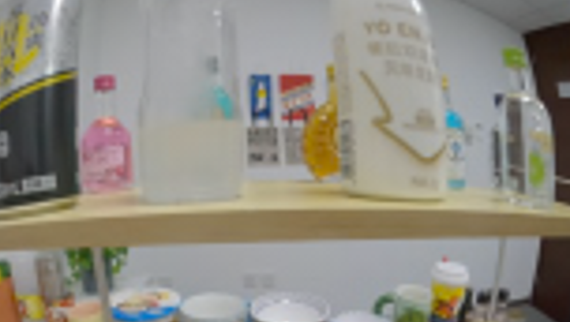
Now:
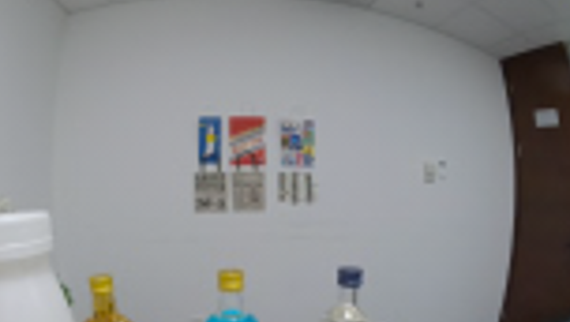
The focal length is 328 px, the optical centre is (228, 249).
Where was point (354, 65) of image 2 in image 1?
hidden
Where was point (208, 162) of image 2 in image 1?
[260, 117]
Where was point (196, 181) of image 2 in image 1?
[249, 136]
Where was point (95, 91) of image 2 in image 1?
[142, 51]
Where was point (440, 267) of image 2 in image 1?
hidden
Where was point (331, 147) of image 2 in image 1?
hidden
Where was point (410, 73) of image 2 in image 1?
[444, 40]
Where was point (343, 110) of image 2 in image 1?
hidden
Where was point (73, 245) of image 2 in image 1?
hidden
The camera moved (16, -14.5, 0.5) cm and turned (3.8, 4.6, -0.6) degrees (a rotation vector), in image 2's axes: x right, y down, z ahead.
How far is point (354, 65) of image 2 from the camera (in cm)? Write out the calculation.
Same point in image 1: hidden, so can't triangulate
Depth by eye ≈ 175.4 cm
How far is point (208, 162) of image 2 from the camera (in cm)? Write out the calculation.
Same point in image 1: (260, 117)
Lens distortion: too large to triangulate
Depth by eye ≈ 184.4 cm
